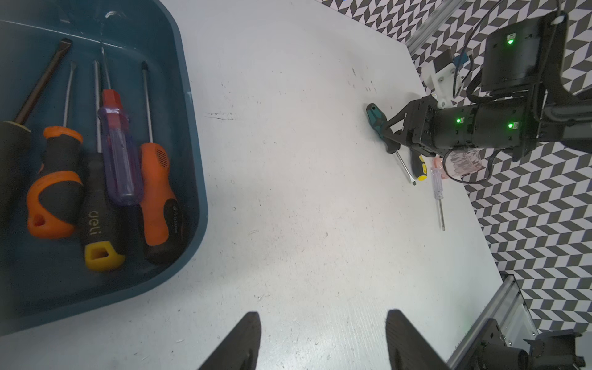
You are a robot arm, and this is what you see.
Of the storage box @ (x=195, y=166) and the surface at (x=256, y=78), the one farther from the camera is the surface at (x=256, y=78).
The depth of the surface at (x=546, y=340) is 29.6 cm.
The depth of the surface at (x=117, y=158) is 16.4 cm.
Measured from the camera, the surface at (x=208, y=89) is 26.4 cm away.
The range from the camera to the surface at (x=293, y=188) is 28.7 cm.
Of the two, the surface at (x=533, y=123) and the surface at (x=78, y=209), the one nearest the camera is the surface at (x=78, y=209).
